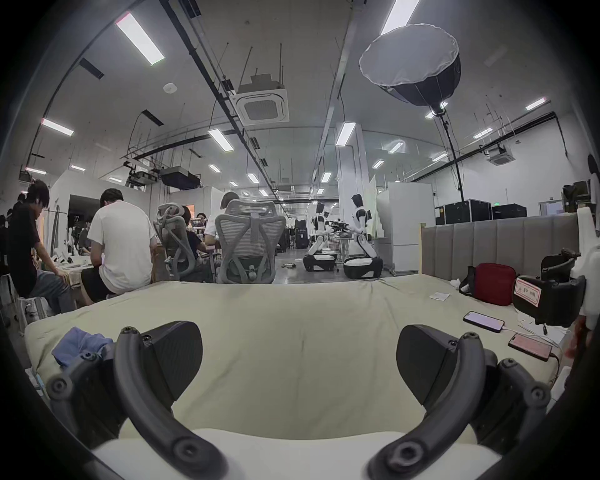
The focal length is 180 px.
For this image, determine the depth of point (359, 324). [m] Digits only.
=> 0.53
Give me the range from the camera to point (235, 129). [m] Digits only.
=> 3.71
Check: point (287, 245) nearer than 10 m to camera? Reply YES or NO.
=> YES
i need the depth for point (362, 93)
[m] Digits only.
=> 3.77
